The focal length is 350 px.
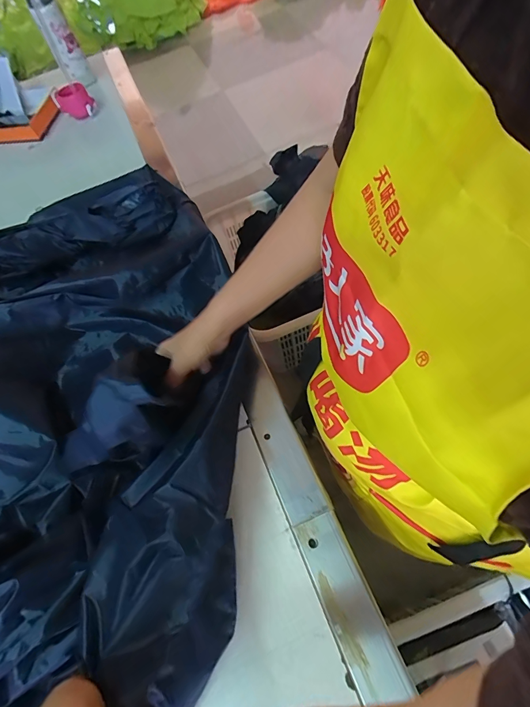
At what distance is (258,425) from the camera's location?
1.505ft

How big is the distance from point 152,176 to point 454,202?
2.134 ft

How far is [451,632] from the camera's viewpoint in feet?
2.224

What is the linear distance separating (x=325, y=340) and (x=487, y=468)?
167mm

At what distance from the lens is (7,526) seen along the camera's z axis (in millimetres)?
409

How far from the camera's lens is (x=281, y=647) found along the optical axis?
35.1 cm

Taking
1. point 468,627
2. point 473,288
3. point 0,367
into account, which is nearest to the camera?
point 473,288

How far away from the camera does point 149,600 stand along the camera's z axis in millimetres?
298

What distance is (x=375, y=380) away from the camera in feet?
0.773

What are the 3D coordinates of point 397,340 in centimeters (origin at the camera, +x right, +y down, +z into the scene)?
(8.0, -0.8, 21.3)

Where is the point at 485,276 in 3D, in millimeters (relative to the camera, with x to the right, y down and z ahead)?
(96, -33, 153)

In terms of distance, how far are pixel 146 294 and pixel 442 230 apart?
47.7 cm

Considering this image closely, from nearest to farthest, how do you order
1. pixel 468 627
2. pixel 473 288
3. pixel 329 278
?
1. pixel 473 288
2. pixel 329 278
3. pixel 468 627

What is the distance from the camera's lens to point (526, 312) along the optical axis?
0.468ft

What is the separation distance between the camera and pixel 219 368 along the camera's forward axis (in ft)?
1.513

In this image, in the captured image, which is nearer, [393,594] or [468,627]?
[468,627]

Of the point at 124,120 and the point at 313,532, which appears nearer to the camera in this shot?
the point at 313,532

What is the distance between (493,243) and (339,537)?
0.349 meters

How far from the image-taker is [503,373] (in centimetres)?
15.3

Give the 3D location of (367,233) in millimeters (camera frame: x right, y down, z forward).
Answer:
(62, -72, 214)

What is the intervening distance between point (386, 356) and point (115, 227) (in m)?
0.553

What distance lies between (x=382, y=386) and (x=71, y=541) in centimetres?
35.6

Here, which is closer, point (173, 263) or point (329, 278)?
point (329, 278)
